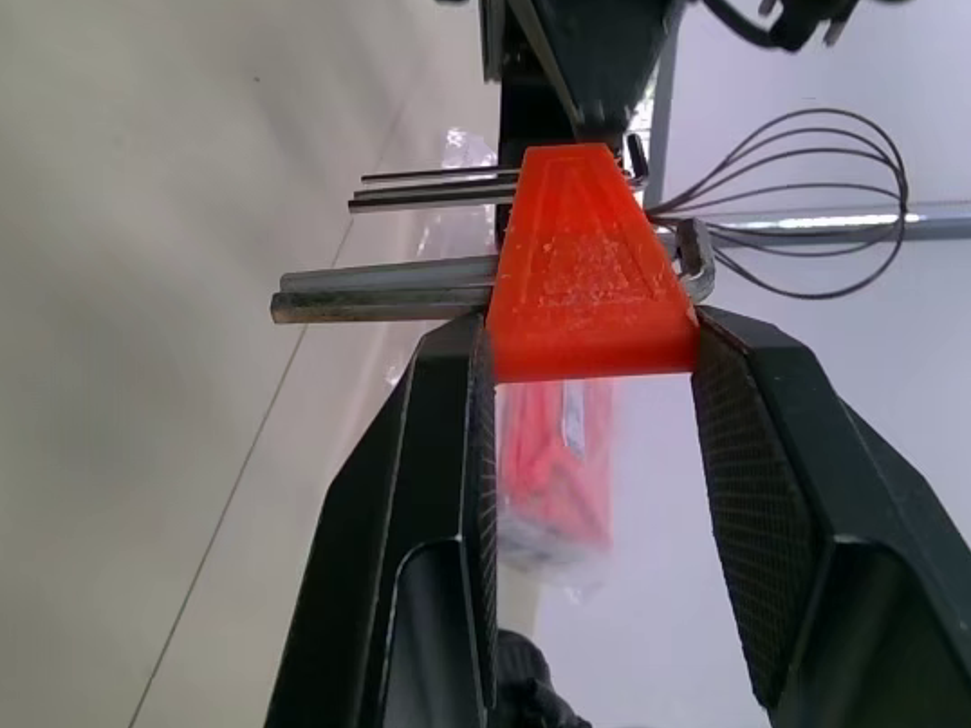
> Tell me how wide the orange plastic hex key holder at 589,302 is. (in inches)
0.9 inches.
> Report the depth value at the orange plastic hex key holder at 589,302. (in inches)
3.8 inches.
